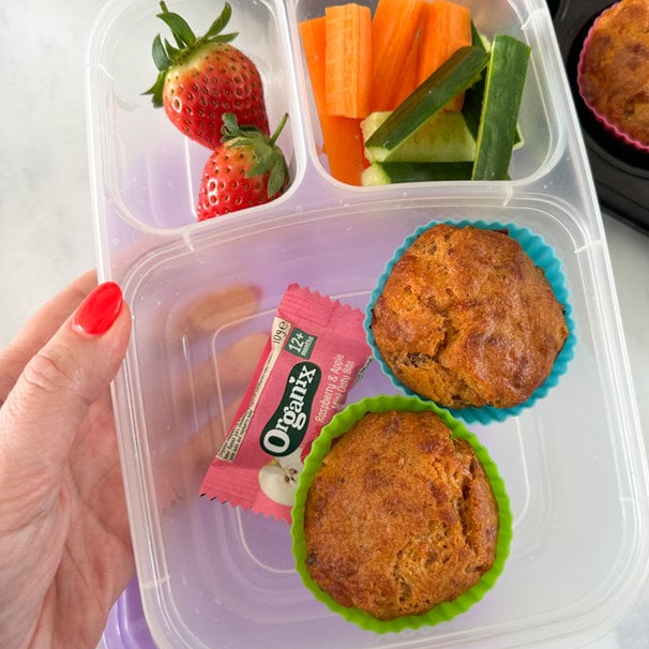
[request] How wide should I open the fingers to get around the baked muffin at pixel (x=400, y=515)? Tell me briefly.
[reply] About 6.5 centimetres.
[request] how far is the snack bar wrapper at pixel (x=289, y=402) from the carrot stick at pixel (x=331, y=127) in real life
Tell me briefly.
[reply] Around 9.8 centimetres, point to point.
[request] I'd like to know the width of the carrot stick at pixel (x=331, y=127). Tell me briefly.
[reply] Roughly 1.4 centimetres.
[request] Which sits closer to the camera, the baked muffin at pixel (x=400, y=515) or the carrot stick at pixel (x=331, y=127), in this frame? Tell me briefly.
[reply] The baked muffin is closer to the camera.
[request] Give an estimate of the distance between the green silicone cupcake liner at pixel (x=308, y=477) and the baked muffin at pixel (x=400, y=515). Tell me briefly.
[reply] Estimated: 3.6 centimetres.
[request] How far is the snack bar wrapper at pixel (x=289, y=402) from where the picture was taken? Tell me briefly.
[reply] It's 40.2 centimetres away.
